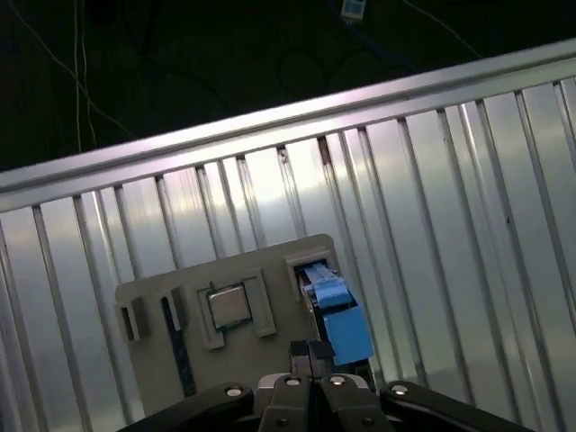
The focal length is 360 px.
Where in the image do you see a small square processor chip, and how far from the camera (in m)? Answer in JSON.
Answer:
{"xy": [230, 306], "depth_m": 0.321}

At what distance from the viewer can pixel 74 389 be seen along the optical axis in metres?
0.33

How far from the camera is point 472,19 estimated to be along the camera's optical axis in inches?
47.15

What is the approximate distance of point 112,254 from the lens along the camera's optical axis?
33.8 centimetres

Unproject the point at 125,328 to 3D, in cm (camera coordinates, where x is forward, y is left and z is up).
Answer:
(30.6, 13.8, -9.3)

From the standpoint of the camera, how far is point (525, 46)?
3.952 ft

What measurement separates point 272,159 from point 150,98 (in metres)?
0.97

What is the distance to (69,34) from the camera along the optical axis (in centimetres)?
115.2

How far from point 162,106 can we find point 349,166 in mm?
978

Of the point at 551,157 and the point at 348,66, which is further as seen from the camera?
the point at 348,66

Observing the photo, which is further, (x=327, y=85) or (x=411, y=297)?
(x=327, y=85)

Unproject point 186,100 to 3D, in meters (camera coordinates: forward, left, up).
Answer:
(1.151, 0.320, 0.387)

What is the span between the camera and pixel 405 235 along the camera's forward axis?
0.34m

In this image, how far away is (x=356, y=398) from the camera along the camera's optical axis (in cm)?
10.5

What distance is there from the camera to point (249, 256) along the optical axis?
0.33m

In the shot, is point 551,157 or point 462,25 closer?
point 551,157

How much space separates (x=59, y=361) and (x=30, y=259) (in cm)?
10.0

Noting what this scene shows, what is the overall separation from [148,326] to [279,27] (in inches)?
43.69
